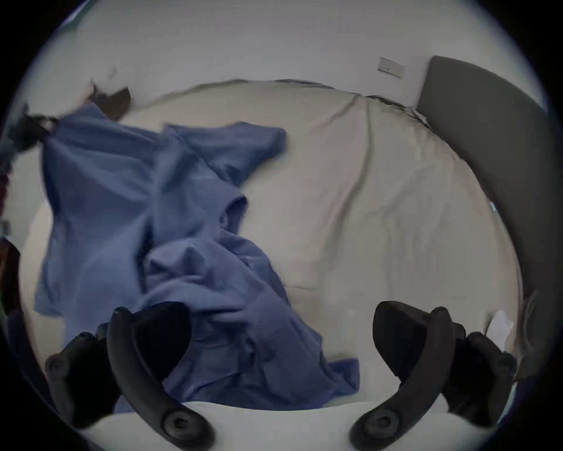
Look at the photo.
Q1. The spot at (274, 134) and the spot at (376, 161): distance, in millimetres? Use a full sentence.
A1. Going straight from the spot at (274, 134) to the spot at (376, 161) covers 178 mm.

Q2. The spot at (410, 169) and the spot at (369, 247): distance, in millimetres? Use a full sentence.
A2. Going straight from the spot at (410, 169) to the spot at (369, 247) covers 226 mm.

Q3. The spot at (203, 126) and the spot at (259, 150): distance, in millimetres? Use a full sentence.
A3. Going straight from the spot at (203, 126) to the spot at (259, 150) covers 181 mm.

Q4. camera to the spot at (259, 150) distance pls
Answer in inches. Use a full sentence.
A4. In this image, the depth of the spot at (259, 150) is roughly 8.3 in.

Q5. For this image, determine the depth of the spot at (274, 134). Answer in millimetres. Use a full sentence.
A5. The depth of the spot at (274, 134) is 242 mm.

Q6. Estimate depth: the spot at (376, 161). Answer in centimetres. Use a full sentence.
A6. Measured from the camera, the spot at (376, 161) is 24.1 cm away.

